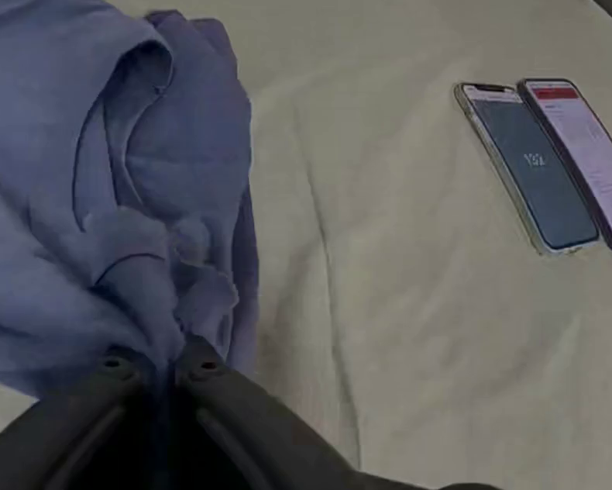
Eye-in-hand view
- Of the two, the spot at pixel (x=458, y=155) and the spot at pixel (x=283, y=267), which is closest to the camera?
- the spot at pixel (x=283, y=267)
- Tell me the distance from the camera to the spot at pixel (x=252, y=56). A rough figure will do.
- 278 millimetres
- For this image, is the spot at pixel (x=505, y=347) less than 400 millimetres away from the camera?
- yes
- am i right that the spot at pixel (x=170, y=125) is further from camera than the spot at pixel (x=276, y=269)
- no
